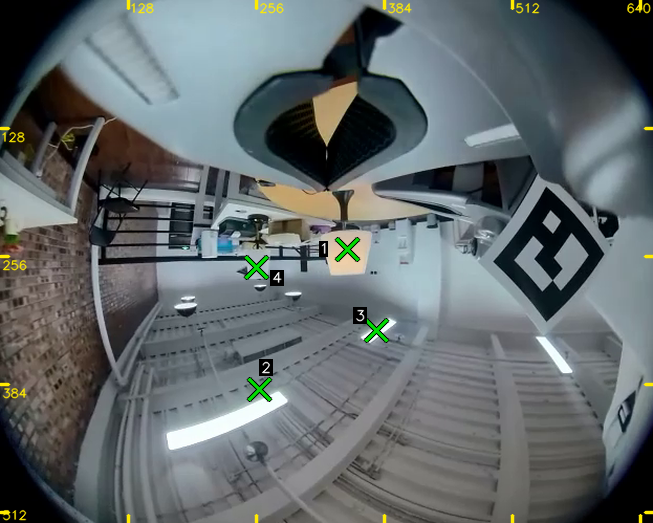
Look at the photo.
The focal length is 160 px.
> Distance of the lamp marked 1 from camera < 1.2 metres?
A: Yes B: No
A: Yes
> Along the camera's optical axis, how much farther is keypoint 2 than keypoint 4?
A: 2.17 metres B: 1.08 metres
B: 1.08 metres
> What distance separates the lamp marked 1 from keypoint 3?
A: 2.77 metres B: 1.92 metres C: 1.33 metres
A: 2.77 metres
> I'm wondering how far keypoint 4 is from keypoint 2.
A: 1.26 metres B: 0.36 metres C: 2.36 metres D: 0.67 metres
C: 2.36 metres
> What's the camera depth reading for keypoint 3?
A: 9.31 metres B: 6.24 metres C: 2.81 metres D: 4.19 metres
C: 2.81 metres
